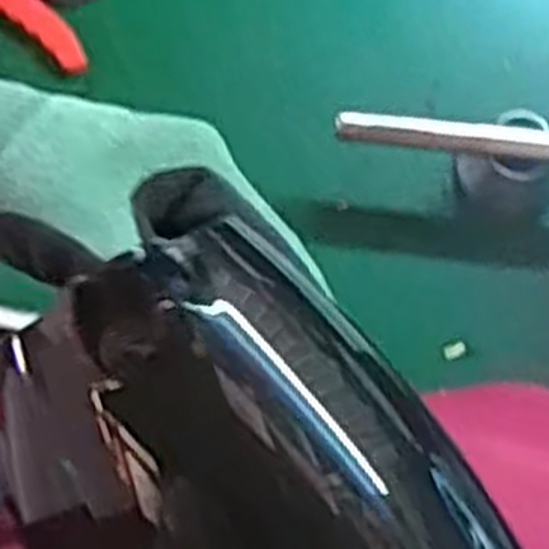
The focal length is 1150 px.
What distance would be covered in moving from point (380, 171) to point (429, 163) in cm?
2.9

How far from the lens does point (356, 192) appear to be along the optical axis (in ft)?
2.218

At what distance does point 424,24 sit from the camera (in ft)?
2.236

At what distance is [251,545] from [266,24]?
1.293 feet

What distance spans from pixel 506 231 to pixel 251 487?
32.1 cm

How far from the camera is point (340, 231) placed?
0.677 meters

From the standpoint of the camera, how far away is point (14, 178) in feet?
1.173

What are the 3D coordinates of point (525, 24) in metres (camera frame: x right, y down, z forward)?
(0.152, -0.152, 0.678)

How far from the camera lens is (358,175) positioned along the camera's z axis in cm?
67.7

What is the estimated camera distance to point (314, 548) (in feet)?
1.255

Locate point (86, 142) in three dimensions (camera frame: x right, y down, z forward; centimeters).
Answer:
(-5.9, -4.2, 36.9)

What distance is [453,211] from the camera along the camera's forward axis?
2.189 feet

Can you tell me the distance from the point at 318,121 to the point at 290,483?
340 mm

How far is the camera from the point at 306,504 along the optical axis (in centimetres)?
38.4

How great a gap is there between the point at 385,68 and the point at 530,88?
0.088 m

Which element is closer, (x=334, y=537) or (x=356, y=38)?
(x=334, y=537)

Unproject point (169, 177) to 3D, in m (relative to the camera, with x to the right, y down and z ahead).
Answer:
(-0.033, -0.031, 0.369)

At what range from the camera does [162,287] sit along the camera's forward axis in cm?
28.4

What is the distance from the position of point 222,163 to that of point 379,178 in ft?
1.008
